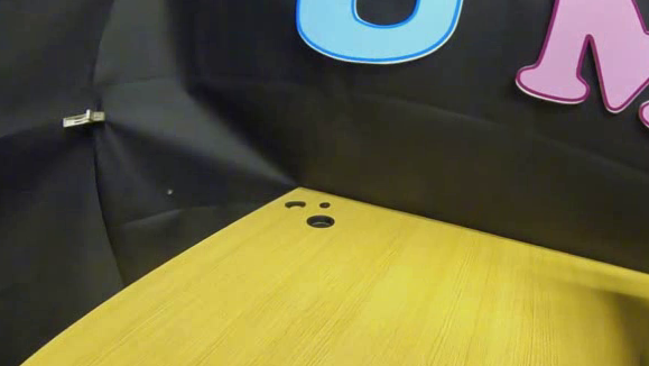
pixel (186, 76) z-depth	756 millimetres
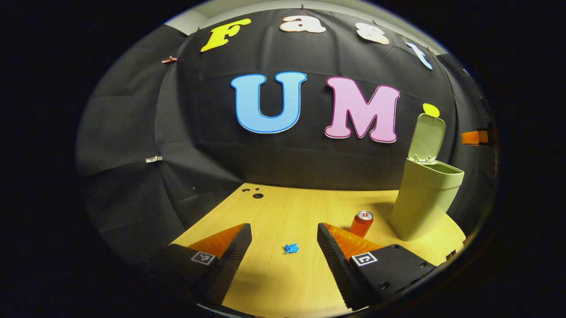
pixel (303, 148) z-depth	646 millimetres
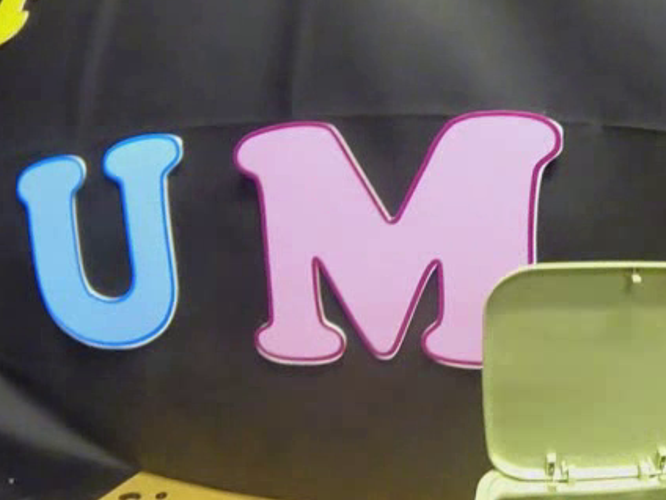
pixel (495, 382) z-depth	325 millimetres
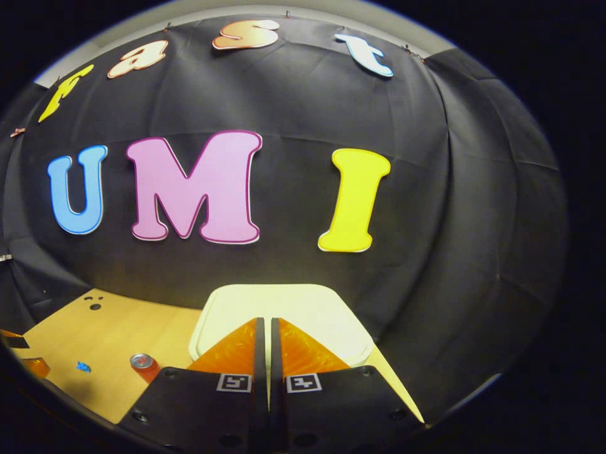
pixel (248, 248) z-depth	496 millimetres
